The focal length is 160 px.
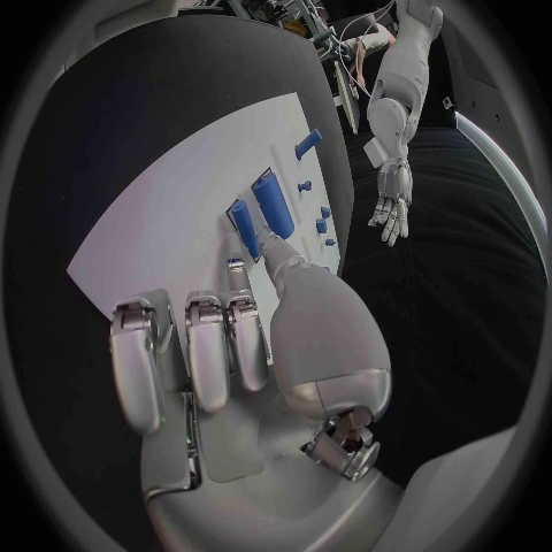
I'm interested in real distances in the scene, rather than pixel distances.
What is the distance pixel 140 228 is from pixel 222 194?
0.077m

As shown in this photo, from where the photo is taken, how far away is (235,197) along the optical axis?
0.147m

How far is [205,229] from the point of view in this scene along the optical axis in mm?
127

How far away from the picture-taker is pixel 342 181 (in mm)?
487

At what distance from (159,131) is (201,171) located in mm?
49

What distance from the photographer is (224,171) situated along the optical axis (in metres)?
0.135

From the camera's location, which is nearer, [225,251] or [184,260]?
[184,260]

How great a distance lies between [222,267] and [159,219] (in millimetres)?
67

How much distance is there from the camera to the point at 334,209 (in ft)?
1.334

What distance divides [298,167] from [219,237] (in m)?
0.175

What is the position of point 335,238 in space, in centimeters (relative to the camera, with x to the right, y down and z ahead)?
(17.7, -8.3, 40.7)

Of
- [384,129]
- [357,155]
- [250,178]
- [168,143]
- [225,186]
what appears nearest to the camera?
[168,143]

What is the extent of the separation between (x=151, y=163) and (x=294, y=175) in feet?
0.648

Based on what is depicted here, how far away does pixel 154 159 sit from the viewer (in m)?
0.087

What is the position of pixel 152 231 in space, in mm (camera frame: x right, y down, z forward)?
(-89, -26, 93)

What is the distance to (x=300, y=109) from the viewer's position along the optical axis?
0.241 m

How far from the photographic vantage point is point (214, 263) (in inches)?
5.37

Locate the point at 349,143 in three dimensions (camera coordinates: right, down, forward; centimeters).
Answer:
(106.2, -146.8, 168.3)

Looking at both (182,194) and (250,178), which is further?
(250,178)

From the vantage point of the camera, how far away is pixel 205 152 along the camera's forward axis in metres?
0.118

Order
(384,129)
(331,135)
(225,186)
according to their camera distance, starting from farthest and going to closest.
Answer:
1. (331,135)
2. (384,129)
3. (225,186)

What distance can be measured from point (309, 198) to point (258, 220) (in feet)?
0.467

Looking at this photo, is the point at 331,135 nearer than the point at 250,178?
No
